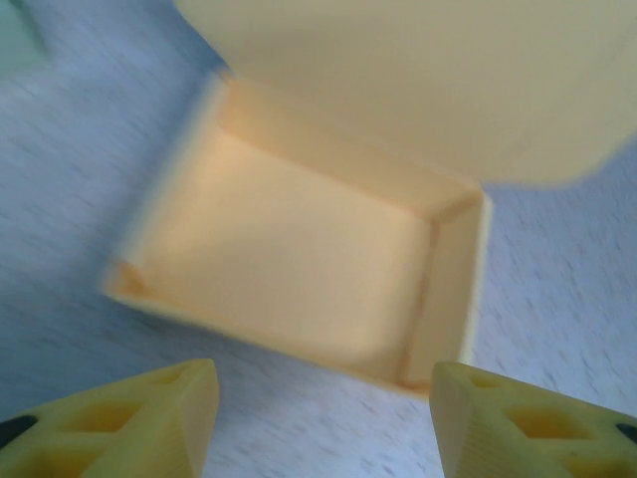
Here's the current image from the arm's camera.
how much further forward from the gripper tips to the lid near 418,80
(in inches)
~4.2in
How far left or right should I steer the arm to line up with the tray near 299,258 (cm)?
1.4cm to the left
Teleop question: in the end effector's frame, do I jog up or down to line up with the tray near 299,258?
down
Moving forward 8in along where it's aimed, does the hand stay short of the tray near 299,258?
no
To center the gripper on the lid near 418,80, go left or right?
right
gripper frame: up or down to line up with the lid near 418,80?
up
